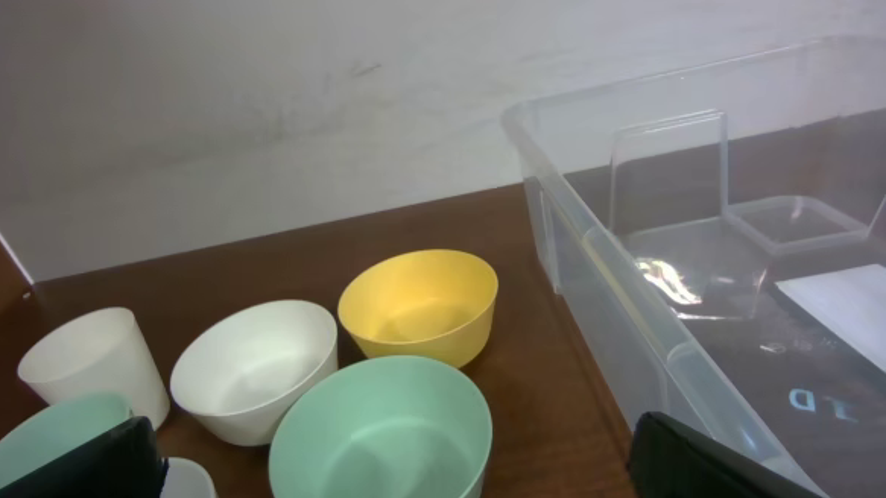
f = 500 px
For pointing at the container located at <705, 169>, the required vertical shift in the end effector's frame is down.
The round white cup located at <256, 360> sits 32 cm from the gripper's fingertips.
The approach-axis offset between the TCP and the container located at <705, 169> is 36 cm.
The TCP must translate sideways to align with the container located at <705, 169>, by 27 cm right.
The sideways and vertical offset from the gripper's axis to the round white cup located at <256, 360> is 12 cm left and 17 cm down.
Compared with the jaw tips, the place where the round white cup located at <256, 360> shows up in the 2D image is higher.
